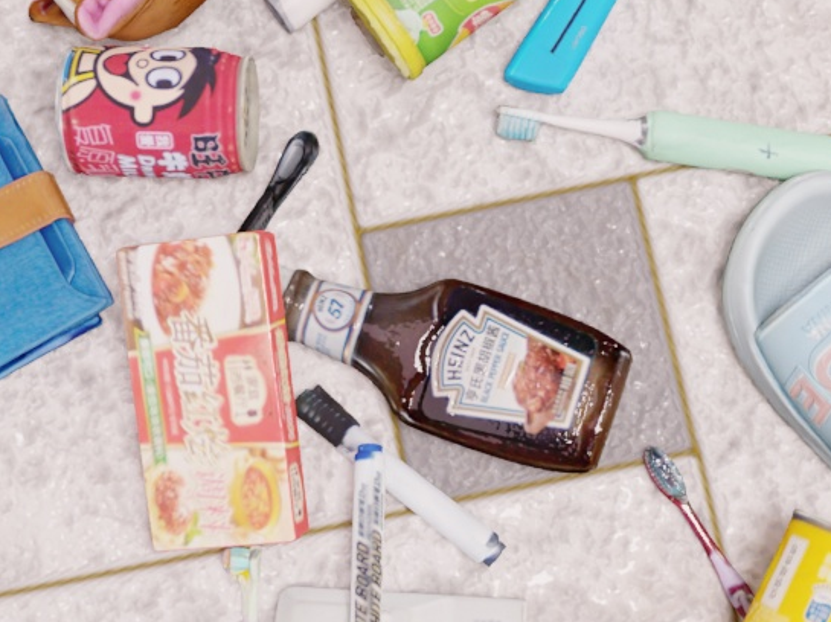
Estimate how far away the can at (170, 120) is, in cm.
71.6
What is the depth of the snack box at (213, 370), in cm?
69.0
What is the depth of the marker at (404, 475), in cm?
70.9
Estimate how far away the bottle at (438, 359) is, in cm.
70.7
